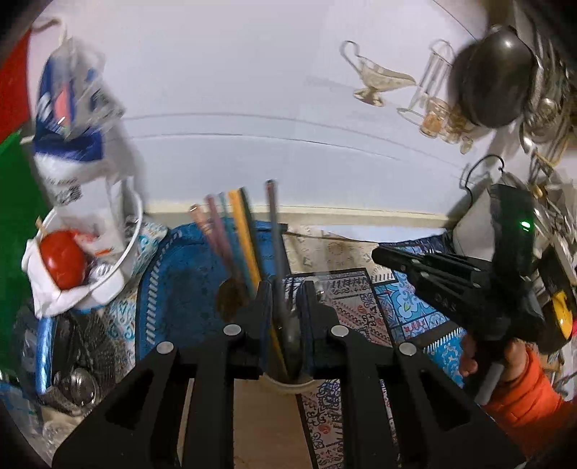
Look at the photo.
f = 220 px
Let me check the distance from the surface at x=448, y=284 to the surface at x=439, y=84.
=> around 0.322m
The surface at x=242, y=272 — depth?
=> around 0.168m
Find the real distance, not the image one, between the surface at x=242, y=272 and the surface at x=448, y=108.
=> around 0.418m
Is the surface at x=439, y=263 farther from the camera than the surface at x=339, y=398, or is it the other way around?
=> the surface at x=339, y=398
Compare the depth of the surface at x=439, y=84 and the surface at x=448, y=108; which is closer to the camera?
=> the surface at x=439, y=84
